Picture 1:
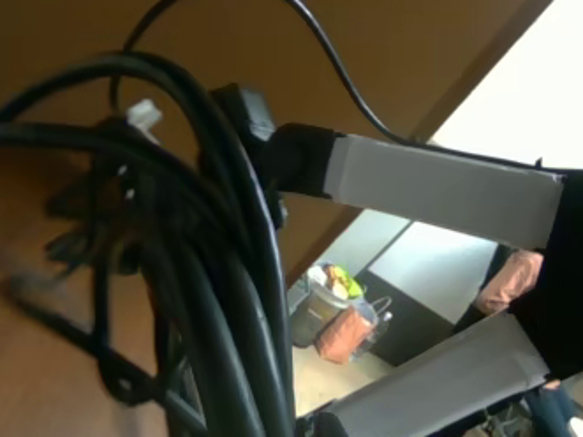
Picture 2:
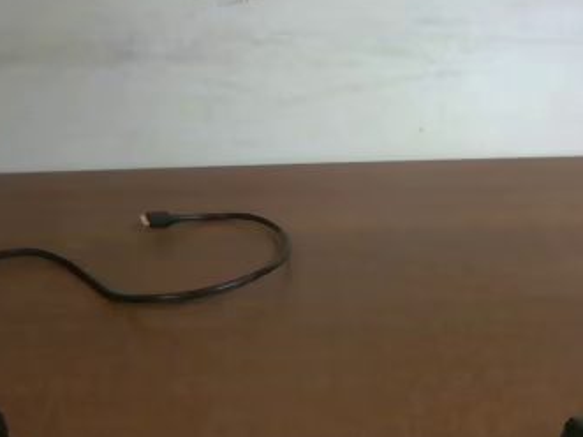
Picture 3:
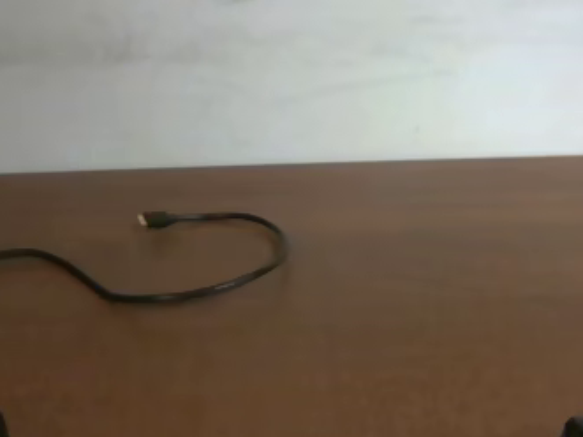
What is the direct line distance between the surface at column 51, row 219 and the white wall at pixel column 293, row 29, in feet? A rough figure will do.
1 ft

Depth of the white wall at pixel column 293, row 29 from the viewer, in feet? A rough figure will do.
About 2 ft.

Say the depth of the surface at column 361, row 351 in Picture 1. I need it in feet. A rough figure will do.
10 ft or so.

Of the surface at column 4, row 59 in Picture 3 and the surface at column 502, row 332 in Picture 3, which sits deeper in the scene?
The surface at column 4, row 59 in Picture 3 is further.

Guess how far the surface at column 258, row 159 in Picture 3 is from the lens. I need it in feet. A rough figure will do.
Looks like 2 ft.

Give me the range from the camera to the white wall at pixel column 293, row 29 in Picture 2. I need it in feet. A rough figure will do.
Roughly 2 ft.

